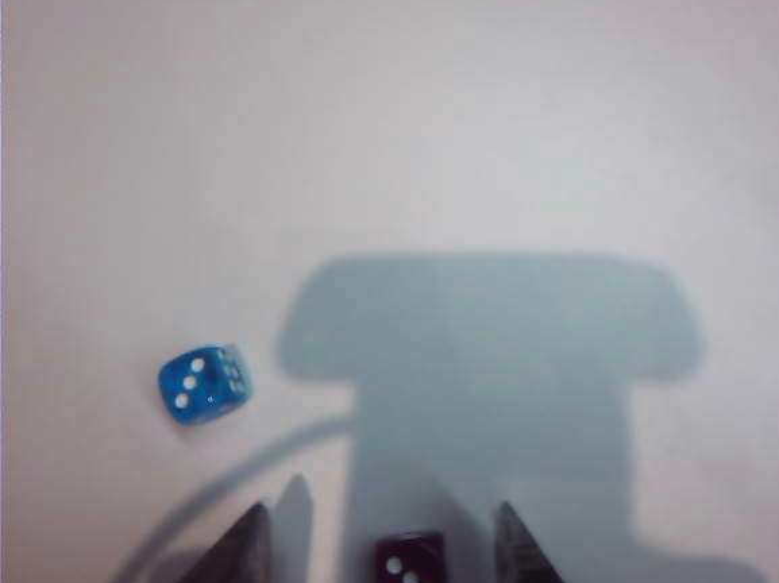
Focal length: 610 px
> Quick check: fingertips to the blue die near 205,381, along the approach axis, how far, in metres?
0.025 metres more.
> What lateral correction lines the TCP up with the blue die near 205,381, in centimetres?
3.6 centimetres to the left, roughly.
